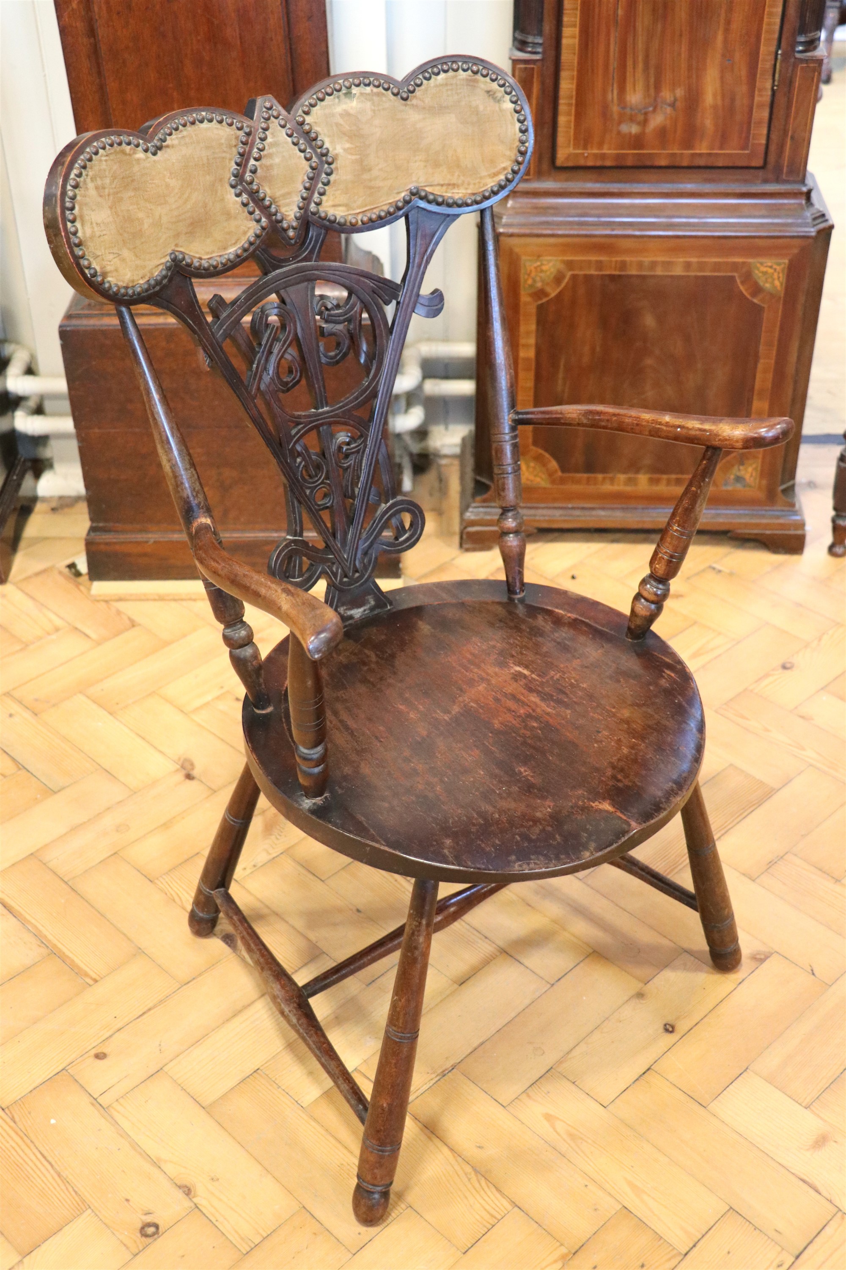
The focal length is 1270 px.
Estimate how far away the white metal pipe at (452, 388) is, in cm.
296.9
